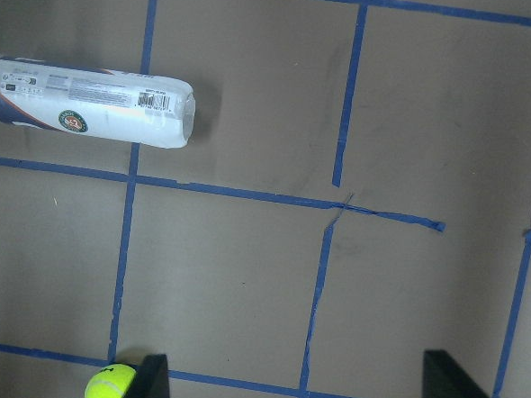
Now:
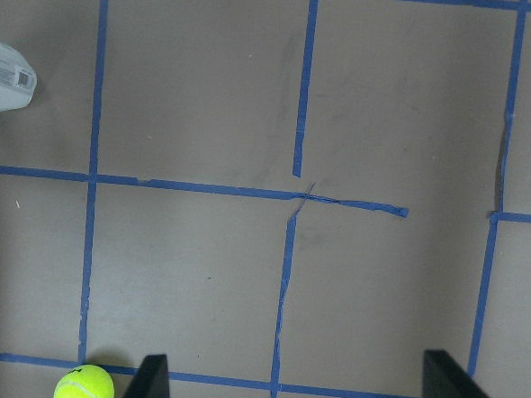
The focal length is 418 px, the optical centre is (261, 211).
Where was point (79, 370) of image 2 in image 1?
[111, 369]
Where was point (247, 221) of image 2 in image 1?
[283, 229]
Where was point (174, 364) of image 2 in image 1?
[202, 366]
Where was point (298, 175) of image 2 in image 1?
[337, 184]
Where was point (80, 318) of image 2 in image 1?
[112, 317]
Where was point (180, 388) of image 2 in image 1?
[207, 391]
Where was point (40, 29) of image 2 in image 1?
[86, 27]
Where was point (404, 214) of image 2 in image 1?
[441, 228]
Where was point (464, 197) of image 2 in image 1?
[501, 214]
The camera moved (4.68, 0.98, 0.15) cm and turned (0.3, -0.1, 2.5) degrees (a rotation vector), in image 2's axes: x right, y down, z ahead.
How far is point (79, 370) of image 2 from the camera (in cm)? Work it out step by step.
Same point in image 1: (111, 369)
Lens distortion: small
Corrected for the turn = (111, 369) rotated by (-0.3, 0.1, -2.5) degrees = (119, 378)
Parallax in x = 119 − 79 = 40 px
Pixels from centre = 119 − 261 = -142 px
Depth = (focal length × move right − pixels from centre × move ahead) ÷ parallax = (418 × 4.68 − (-142) × 0.15) ÷ 40 = (1956.24 − (-21.3)) ÷ 40 = 1977.54 ÷ 40 = 49.4 cm
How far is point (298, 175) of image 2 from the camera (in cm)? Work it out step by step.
Same point in image 1: (337, 184)
Lens distortion: small
Corrected for the turn = (337, 184) rotated by (-0.3, 0.1, -2.5) degrees = (337, 183)
Parallax in x = 337 − 298 = 39 px
Pixels from centre = 337 − 261 = 76 px
Depth = (focal length × move right − pixels from centre × move ahead) ÷ parallax = (418 × 4.68 − 76 × 0.15) ÷ 39 = (1956.24 − 11.4) ÷ 39 = 1944.84 ÷ 39 = 49.9 cm
